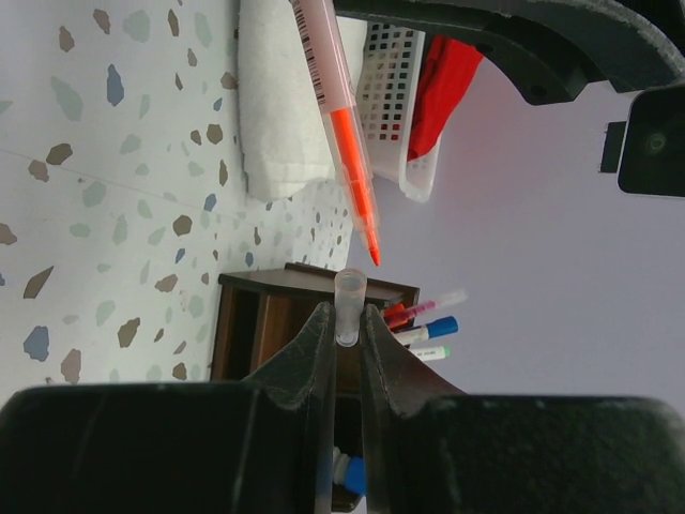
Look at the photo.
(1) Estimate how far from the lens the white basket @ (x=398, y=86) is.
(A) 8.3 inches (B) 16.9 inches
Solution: (B)
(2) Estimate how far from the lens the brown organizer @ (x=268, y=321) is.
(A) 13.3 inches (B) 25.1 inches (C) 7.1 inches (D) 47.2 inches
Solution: (A)
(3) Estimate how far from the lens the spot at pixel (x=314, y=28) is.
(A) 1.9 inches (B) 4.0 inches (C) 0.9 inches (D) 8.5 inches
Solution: (B)
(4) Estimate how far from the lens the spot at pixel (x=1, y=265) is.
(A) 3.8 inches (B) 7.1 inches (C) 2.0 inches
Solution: (B)
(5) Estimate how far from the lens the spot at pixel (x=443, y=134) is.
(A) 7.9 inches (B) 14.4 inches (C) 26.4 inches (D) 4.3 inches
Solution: (C)
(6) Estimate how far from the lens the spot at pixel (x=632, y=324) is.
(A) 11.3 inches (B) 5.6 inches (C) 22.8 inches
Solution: (C)
